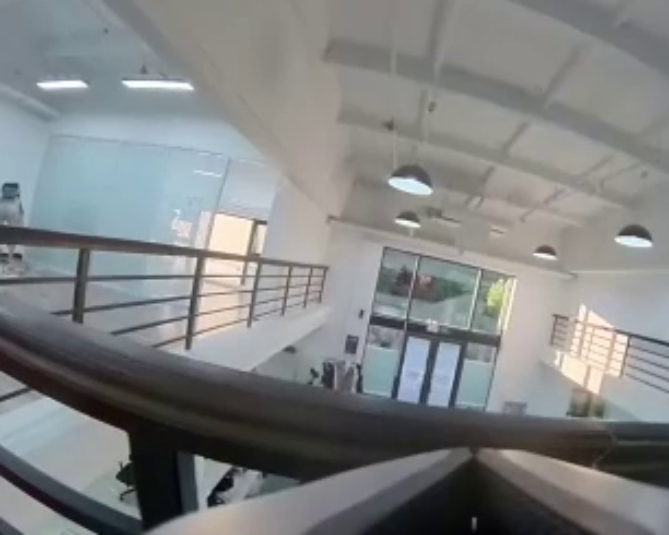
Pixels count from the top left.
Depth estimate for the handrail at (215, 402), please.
0.26 m.
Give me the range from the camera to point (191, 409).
0.26 m.
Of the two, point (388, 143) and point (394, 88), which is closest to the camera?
Point (394, 88).
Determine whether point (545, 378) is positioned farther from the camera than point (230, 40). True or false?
True.
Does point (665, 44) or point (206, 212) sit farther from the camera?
Point (206, 212).
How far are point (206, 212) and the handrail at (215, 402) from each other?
5.44 m.
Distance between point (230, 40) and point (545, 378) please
7.63 m.
